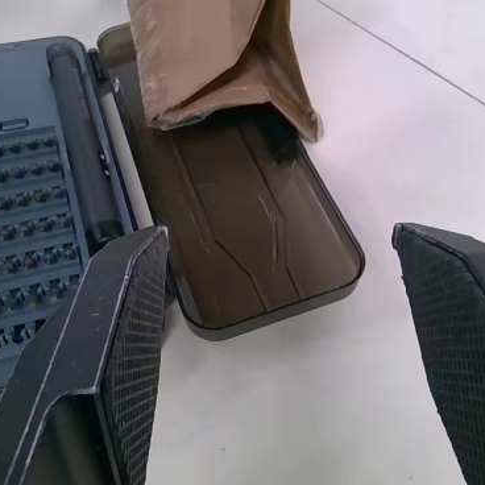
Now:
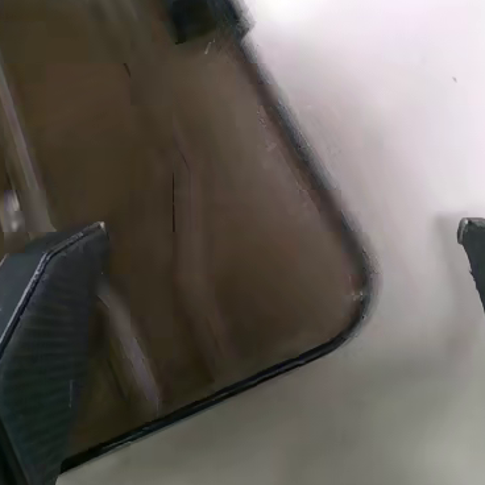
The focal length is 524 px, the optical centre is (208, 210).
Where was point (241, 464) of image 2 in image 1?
[294, 339]
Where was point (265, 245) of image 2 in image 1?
[306, 256]
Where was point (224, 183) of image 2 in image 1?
[288, 230]
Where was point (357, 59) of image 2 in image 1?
[350, 182]
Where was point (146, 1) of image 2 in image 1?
[253, 148]
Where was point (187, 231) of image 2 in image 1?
[272, 248]
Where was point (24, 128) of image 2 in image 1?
[197, 200]
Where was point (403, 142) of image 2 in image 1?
[370, 222]
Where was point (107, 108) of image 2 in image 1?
[235, 195]
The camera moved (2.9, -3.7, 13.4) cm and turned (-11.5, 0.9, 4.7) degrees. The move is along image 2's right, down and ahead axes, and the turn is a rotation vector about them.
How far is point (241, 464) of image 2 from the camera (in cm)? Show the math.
Match in image 1: (294, 339)
Lens distortion: small
Without the rotation = (294, 339) rotated by (11.5, -0.9, -4.7) degrees = (289, 224)
Parallax in y = 224 − 464 = -240 px
Pixels from centre = 224 − 210 = 14 px
Depth = (focal length × move down − pixels from centre × move ahead) / parallax = (524 × (-3.7) − 14 × 13.4) / (-240) = (-1938.8 − 187.6) / (-240) = -2126.4 / (-240) = 8.9 cm
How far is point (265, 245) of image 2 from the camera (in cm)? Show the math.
Match in image 1: (306, 256)
Lens distortion: small
Without the rotation = (306, 256) rotated by (11.5, -0.9, -4.7) degrees = (297, 143)
Parallax in y = 143 − 245 = -102 px
Pixels from centre = 143 − 210 = -67 px
Depth = (focal length × move down − pixels from centre × move ahead) / parallax = (524 × (-3.7) − (-67) × 13.4) / (-102) = (-1938.8 − (-897.8)) / (-102) = -1041 / (-102) = 10.2 cm
